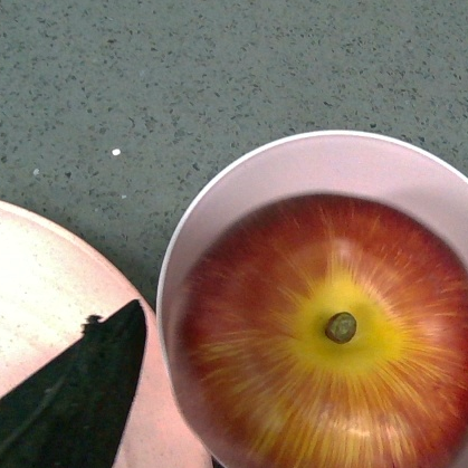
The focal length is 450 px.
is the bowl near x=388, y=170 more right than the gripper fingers Yep.
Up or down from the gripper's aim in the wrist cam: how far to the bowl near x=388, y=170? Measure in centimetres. up: 2.0
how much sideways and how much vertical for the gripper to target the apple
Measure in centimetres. left: 0.1, down: 0.5
